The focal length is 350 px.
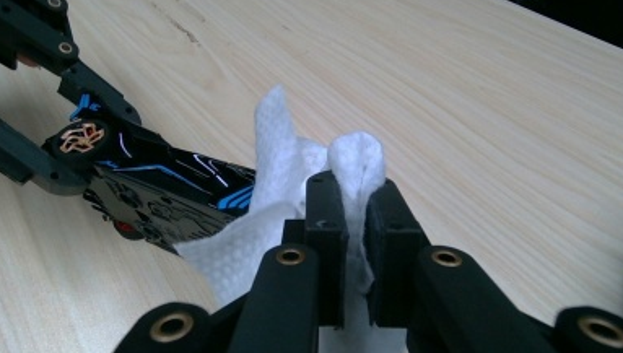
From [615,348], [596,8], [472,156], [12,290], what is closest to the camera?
[615,348]

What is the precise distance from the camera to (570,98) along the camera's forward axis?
288 millimetres

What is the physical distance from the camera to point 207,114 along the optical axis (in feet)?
0.817

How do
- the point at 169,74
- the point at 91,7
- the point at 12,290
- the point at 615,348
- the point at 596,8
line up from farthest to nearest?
the point at 596,8 > the point at 91,7 > the point at 169,74 > the point at 12,290 > the point at 615,348

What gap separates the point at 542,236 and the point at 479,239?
0.038 m

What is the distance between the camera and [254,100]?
0.263 meters

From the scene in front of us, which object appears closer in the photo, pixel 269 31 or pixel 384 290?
pixel 384 290

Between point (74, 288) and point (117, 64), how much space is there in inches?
7.49

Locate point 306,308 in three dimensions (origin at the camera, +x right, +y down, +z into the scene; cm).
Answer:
(-0.1, 2.1, 5.5)

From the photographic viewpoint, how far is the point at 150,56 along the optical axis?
0.292 m

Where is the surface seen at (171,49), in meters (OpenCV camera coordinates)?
(-0.119, -0.108, 0.299)

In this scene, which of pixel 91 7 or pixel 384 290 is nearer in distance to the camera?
pixel 384 290

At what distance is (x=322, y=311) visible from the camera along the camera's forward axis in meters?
0.075

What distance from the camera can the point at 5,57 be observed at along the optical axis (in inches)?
6.89

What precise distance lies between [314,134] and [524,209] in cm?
13.9

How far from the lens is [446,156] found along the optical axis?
23.6cm

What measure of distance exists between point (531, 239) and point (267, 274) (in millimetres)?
188

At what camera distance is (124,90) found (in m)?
0.262

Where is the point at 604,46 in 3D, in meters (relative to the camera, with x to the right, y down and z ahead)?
(0.293, -0.130, 0.350)

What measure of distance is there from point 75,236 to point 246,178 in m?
0.114

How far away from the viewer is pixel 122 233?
0.181m

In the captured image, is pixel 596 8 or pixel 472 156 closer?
pixel 472 156

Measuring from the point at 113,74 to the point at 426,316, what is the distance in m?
0.292
